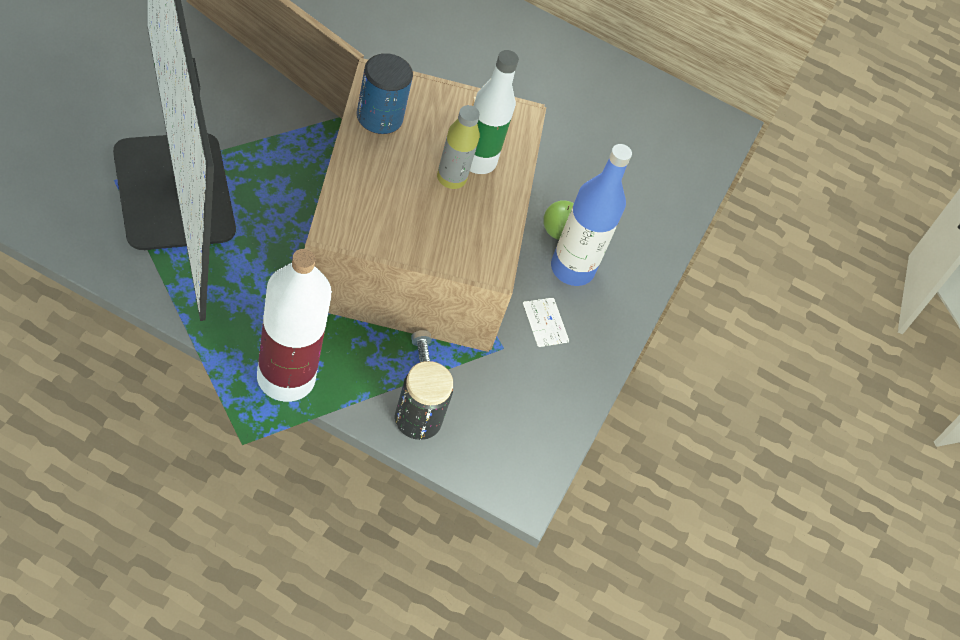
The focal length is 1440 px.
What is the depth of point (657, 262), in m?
2.42
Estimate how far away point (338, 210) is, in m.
2.14
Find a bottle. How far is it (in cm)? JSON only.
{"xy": [494, 113], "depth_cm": 211.6}
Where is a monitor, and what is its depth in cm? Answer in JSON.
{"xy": [189, 158], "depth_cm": 199.1}
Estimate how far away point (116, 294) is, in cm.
218.5
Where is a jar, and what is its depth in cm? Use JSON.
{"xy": [424, 400], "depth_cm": 205.0}
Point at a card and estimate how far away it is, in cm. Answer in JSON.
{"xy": [545, 322], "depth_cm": 230.5}
